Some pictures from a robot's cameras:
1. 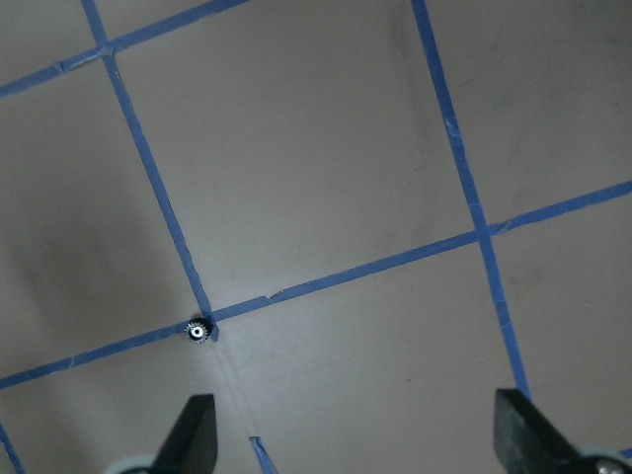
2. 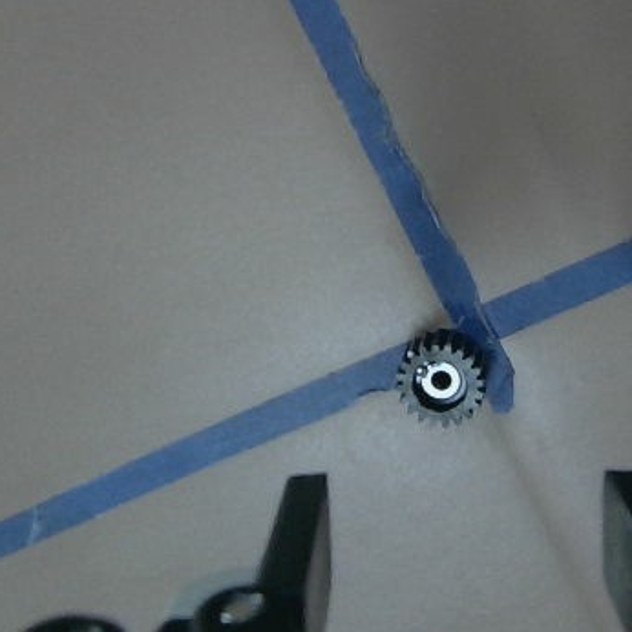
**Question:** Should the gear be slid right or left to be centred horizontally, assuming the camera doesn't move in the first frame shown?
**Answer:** Right.

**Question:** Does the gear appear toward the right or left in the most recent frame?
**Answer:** Right.

